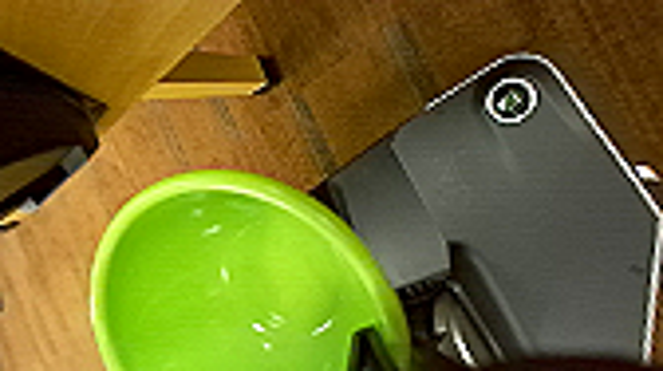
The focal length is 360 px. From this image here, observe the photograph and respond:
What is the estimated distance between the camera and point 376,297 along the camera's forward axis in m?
0.12

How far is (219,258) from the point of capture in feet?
0.54

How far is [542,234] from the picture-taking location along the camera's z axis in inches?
17.87

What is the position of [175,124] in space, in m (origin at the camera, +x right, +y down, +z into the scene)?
(-0.558, -0.220, 1.283)

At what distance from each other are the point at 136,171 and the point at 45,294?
1035 millimetres

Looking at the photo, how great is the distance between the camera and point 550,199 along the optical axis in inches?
17.45

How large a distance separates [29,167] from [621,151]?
20.44 inches

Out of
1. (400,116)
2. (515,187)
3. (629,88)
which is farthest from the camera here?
(400,116)

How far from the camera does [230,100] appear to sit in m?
1.13

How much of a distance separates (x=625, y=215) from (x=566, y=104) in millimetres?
141

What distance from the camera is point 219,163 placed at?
1.19 metres

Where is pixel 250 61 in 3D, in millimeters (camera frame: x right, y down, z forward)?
(-204, -318, 911)

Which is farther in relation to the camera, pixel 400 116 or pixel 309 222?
pixel 400 116

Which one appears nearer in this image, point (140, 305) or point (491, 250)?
point (140, 305)

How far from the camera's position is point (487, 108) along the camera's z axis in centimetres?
46.3

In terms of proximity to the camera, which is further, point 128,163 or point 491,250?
point 128,163

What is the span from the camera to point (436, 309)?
475 mm

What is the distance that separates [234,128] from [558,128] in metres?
0.93

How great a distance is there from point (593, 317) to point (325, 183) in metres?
0.47

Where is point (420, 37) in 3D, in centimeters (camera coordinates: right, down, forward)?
(19.4, -32.1, 77.1)

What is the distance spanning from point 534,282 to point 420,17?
575 mm

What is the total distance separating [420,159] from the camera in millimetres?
537

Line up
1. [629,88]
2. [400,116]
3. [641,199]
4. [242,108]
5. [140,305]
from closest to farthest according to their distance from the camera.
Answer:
[140,305], [641,199], [629,88], [400,116], [242,108]
